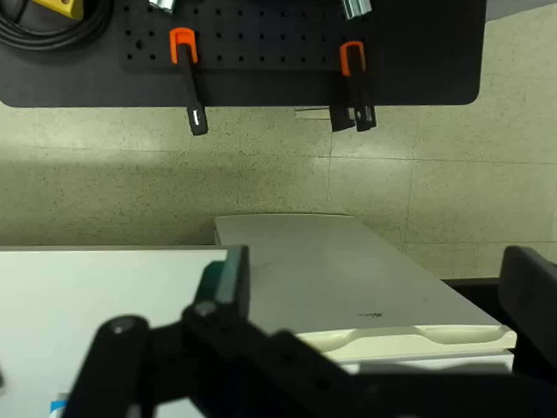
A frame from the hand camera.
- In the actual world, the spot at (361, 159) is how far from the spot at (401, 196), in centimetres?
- Around 20.6 cm, point to point.
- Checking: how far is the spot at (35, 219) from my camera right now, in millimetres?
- 1536 mm or so.
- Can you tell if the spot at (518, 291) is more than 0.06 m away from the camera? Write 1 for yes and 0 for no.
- 1
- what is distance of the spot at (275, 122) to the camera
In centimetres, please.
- Roughly 157.2 cm.
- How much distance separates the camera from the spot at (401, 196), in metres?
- The camera is 1.677 m from the spot at (401, 196).
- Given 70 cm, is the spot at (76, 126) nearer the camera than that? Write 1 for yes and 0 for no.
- 0
